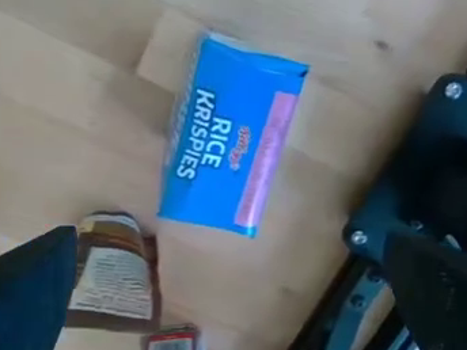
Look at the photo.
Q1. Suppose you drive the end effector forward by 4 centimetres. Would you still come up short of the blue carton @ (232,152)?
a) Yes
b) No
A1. a

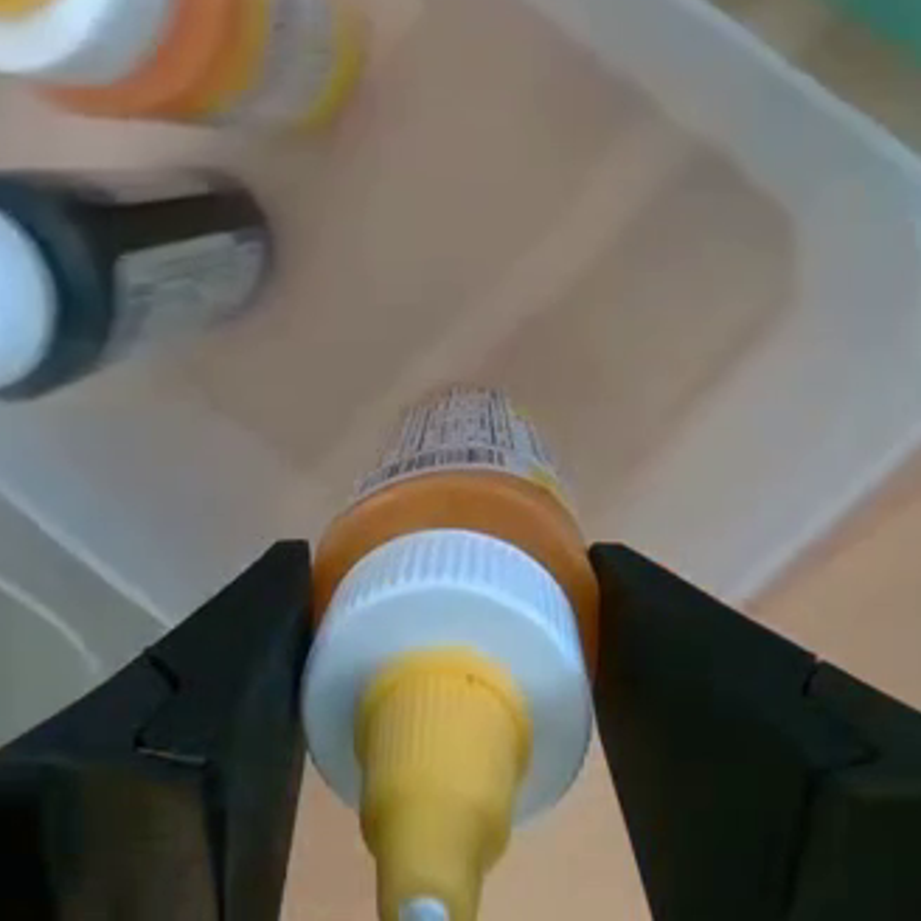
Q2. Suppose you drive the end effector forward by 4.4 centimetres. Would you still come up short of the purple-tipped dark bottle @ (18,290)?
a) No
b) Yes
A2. a

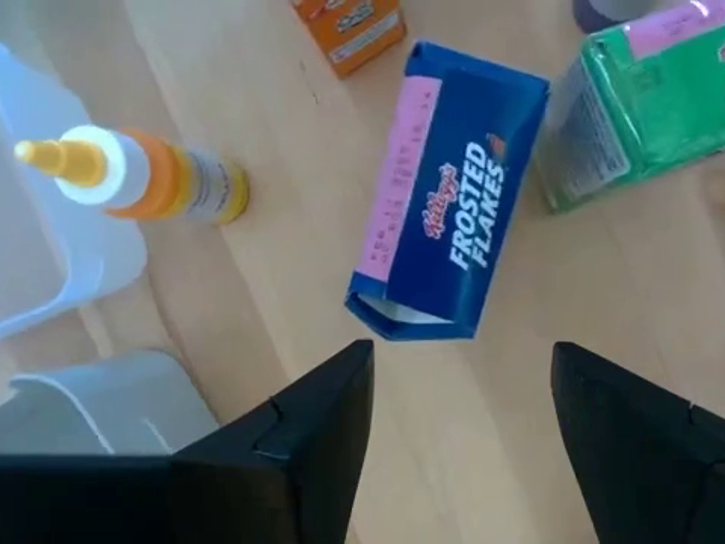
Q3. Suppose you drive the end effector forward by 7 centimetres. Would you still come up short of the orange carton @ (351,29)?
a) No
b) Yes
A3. b

